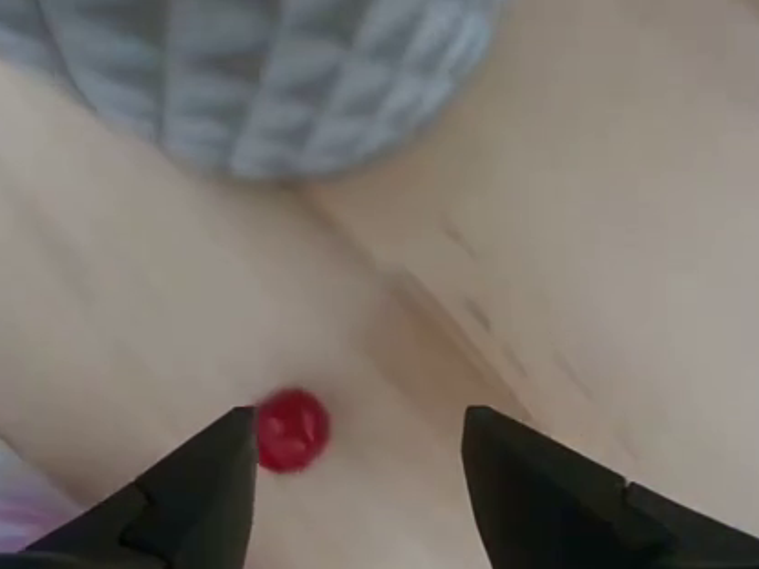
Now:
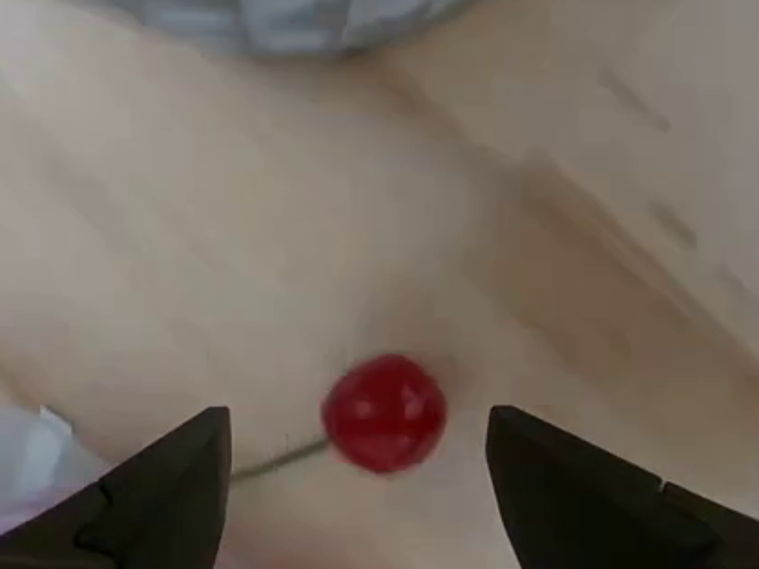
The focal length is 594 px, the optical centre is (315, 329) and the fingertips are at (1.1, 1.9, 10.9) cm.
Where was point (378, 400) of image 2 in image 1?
[286, 418]
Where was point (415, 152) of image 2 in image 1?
[324, 256]
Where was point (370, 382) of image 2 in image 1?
[282, 406]
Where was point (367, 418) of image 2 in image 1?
[277, 431]
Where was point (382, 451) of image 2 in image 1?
[285, 456]
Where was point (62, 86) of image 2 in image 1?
[58, 173]
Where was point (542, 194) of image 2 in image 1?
[405, 294]
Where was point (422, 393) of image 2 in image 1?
[316, 415]
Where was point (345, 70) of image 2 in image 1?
[280, 197]
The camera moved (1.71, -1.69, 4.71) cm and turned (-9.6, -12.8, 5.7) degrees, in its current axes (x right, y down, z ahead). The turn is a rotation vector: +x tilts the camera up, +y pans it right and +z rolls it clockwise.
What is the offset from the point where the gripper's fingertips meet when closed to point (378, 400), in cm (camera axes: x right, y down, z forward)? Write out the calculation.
In image 1: (286, 418)
Lens distortion: small
With the camera's turn undone = (286, 418) rotated by (9.6, 12.8, -5.7) degrees = (424, 314)
Parallax in y = 314 - 400 = -86 px
Pixels from centre = 314 - 329 = -15 px
Depth = (focal length * move down - pixels from centre * move ahead) / parallax = (594 * (-1.69) - (-15) * 4.71) / (-86) = (-1003.86 - (-70.65)) / (-86) = -933.21 / (-86) = 10.9 cm
Right of the camera = (x - centre x) * depth / focal length = (378 - 315) * 10.9 / 594 = 1.2 cm
Down from the camera = (y - centre y) * depth / focal length = (400 - 329) * 10.9 / 594 = 1.3 cm
Offset = (right, down, depth) - fingertips = (1.2, 1.3, 10.9) - (1.1, 1.9, 10.9) = (0.1, -0.6, 0.0) cm
Between the fingers? yes
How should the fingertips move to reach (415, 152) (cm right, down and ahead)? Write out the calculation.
In image 1: (324, 256)
Lens distortion: small
With the camera's turn undone = (324, 256) rotated by (9.6, 12.8, -5.7) degrees = (449, 141)
Parallax in x = 449 - 415 = 34 px
Pixels from centre = 449 - 315 = 134 px
Depth = (focal length * move right - pixels from centre * move ahead) / parallax = (594 * 1.71 - 134 * 4.71) / 34 = (1015.74 - 631.14) / 34 = 384.6 / 34 = 11.3 cm
Right of the camera = (x - centre x) * depth / focal length = (415 - 315) * 11.3 / 594 = 1.9 cm
Down from the camera = (y - centre y) * depth / focal length = (152 - 329) * 11.3 / 594 = -3.4 cm
Offset = (right, down, depth) - fingertips = (1.9, -3.4, 11.3) - (1.1, 1.9, 10.9) = (0.8, -5.3, 0.4) cm
Between the fingers? no
